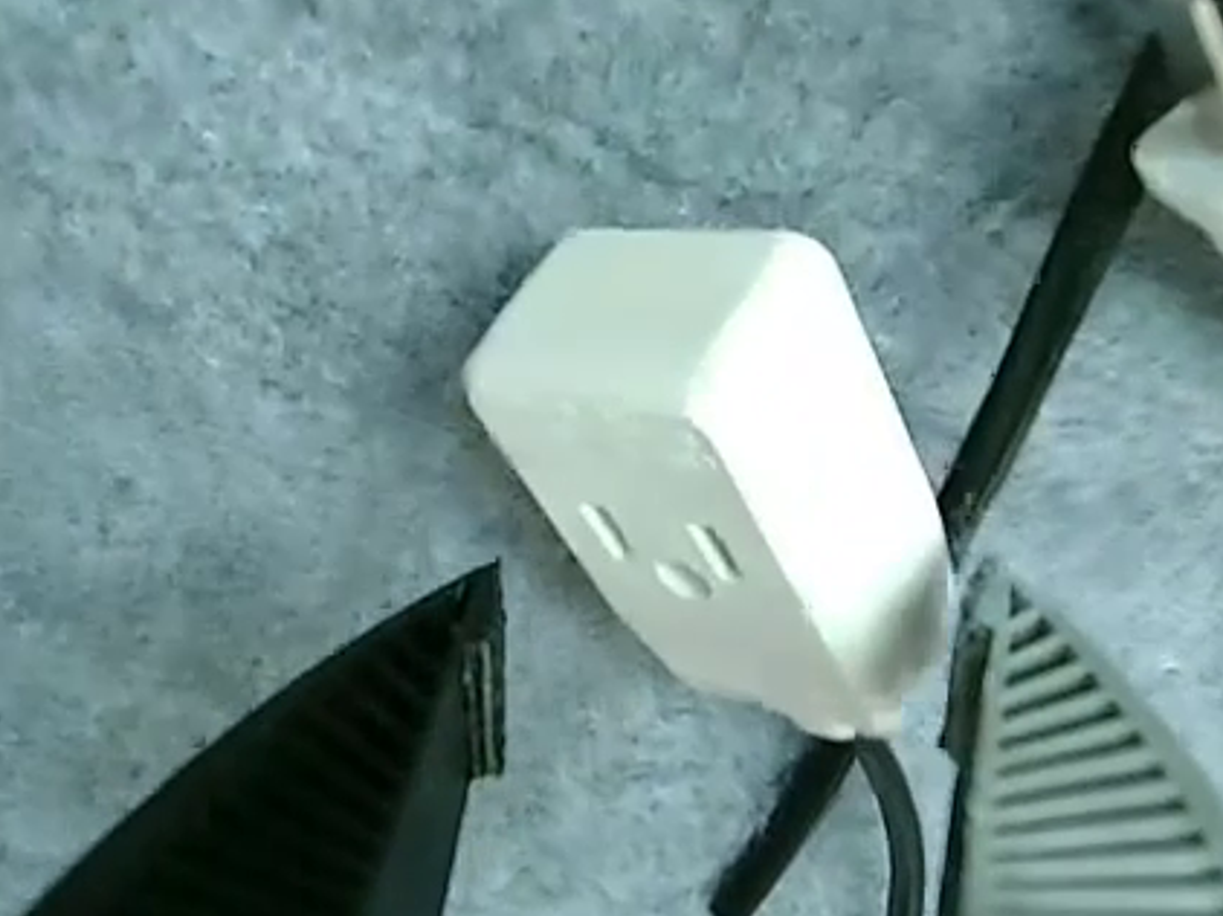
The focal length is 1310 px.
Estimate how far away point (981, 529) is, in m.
0.142
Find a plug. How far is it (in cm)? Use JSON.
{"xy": [682, 392], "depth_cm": 10.0}
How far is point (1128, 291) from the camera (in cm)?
12.7
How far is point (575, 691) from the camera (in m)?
0.156
